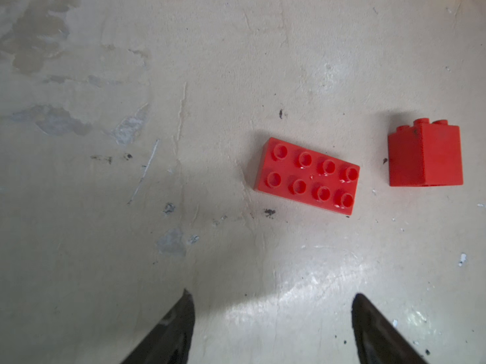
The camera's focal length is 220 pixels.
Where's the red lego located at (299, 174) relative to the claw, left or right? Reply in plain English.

The red lego located at (299, 174) is positioned to the gripper's right.

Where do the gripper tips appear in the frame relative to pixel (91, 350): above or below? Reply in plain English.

In the frame, the gripper tips are above pixel (91, 350).

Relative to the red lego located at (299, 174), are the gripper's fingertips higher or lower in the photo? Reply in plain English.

In the photo, the gripper's fingertips appear lower than the red lego located at (299, 174).

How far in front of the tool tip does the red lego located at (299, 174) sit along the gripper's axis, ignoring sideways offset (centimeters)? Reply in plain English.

Along the tool axis, the red lego located at (299, 174) sits beyond the tool tip by 6.3 centimeters.

